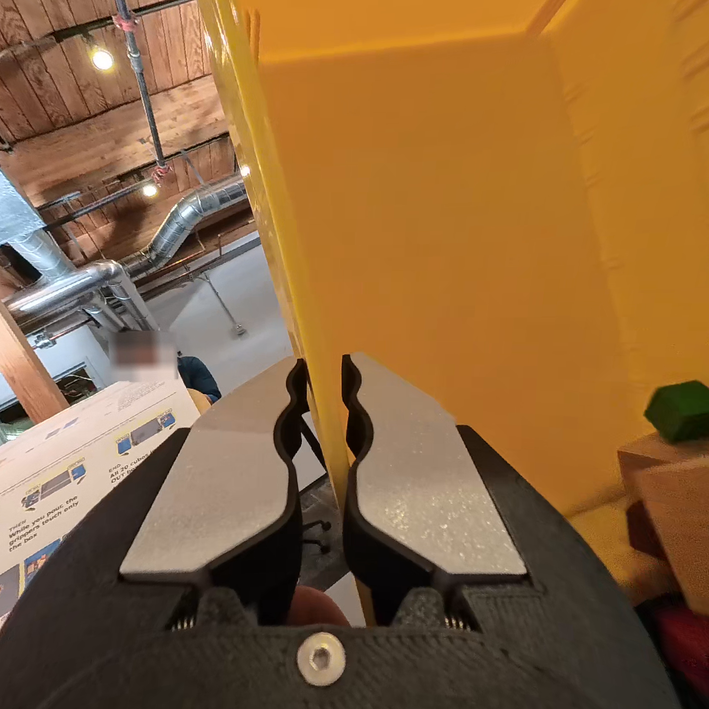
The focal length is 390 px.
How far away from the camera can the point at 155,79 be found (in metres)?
2.901

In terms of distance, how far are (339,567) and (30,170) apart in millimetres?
3298

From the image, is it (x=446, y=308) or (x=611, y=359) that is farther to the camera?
(x=611, y=359)

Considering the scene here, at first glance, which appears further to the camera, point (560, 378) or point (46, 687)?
point (560, 378)

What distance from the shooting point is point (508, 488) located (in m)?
0.078

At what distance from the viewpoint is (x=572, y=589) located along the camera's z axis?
60 mm

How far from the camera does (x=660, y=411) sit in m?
0.199

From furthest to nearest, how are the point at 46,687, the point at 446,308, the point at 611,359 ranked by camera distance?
1. the point at 611,359
2. the point at 446,308
3. the point at 46,687

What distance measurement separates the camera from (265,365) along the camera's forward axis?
15.181 ft

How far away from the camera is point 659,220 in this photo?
20.7 centimetres

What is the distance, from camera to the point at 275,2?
0.173 m

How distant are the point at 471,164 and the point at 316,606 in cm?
25.2

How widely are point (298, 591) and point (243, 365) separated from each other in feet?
14.902

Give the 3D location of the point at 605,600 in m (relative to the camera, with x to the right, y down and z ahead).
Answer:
(0.038, 0.038, 0.059)

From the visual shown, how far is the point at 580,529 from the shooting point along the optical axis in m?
0.202

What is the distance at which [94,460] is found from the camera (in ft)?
1.105

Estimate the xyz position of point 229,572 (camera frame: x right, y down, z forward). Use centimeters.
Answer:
(-2.1, 3.6, 6.0)

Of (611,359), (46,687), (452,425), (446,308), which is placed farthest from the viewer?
(611,359)

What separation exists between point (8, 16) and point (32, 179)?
85.3 cm

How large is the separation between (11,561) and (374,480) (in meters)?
0.363

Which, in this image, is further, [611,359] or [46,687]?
[611,359]

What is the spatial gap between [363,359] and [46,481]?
0.372 metres

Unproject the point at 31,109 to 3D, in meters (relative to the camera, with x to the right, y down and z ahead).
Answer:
(-2.094, -1.564, 2.507)
